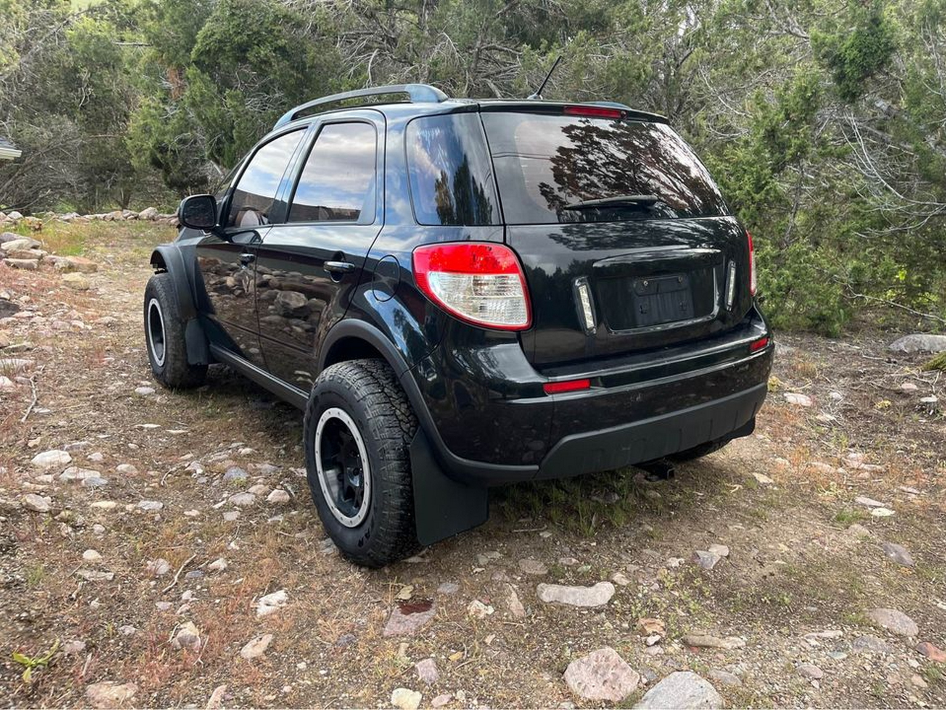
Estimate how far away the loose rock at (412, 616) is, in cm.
242.2
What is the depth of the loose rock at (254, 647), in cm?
228.3
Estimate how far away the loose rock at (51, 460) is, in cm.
353.3
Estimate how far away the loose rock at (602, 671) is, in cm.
213.3
